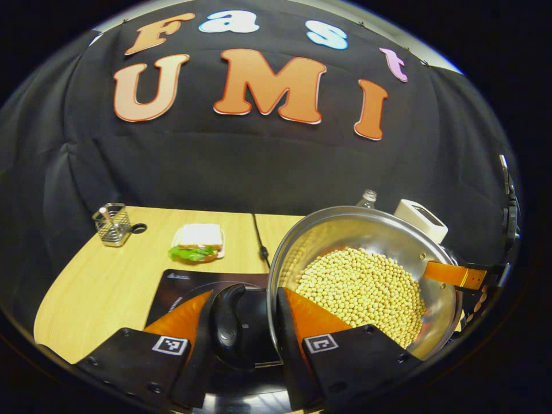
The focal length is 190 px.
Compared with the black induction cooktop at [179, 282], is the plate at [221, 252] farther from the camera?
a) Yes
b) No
a)
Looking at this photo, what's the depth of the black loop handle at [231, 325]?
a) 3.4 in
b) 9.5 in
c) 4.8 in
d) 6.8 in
a)
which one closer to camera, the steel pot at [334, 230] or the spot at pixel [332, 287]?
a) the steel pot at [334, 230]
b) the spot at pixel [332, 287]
b)
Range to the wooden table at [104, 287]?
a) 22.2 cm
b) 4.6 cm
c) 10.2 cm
a)
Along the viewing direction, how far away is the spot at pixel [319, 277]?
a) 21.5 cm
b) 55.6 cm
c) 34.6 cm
a)
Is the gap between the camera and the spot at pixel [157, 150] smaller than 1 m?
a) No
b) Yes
b)
